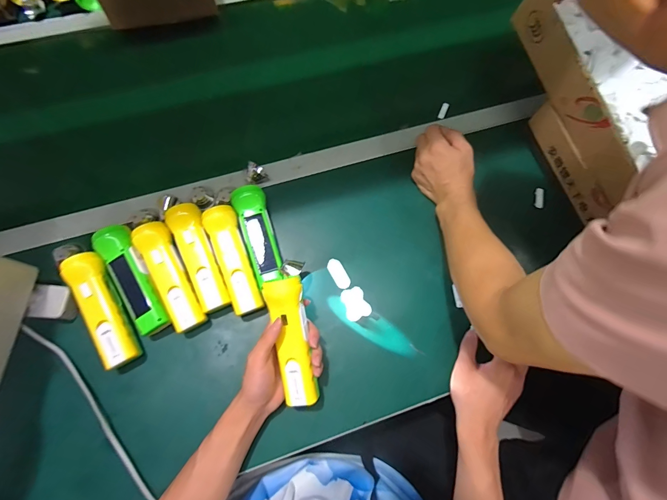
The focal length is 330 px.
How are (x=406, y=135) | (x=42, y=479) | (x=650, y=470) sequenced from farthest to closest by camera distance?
1. (x=406, y=135)
2. (x=42, y=479)
3. (x=650, y=470)

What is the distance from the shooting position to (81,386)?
1.481 ft

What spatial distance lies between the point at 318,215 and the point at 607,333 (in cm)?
41.6

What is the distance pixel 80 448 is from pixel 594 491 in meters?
0.634

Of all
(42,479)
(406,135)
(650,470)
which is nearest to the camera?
(650,470)

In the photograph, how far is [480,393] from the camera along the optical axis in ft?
1.376

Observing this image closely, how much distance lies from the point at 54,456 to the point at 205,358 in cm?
22.0

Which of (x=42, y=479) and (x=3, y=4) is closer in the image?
(x=42, y=479)

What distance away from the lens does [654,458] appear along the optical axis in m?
0.326

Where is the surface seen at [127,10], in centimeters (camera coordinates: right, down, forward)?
(-39.4, -45.8, 63.0)

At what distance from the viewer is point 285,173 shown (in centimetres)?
56.9

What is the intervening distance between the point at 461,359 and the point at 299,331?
226 millimetres

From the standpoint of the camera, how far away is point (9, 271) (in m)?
0.432

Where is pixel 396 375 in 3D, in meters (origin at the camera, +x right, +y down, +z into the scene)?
(0.092, 0.182, 0.478)

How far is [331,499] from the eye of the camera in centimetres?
46.4

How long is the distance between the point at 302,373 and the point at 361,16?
899 mm

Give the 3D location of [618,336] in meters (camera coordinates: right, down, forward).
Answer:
(0.175, 0.053, 0.202)

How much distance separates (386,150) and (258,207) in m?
0.266

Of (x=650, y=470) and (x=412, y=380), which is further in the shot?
(x=412, y=380)

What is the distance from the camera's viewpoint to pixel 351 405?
18.29 inches

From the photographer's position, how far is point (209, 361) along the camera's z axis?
0.471 meters

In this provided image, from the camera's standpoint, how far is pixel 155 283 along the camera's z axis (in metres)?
0.459

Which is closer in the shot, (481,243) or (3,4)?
(481,243)
